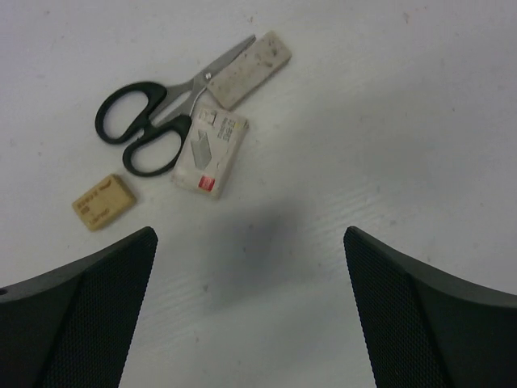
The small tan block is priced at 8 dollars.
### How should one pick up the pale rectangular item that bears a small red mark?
Grip its sides gently.

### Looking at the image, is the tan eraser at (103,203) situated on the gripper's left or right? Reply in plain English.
Horizontally, the tan eraser at (103,203) is offset from the gripper to the left.

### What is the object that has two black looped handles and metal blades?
The object is a pair of scissors.

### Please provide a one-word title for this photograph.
Tabletop

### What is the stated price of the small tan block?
The stated price is 8 dollars.

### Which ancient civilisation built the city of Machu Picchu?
Machu Picchu was built by the Inca civilisation.

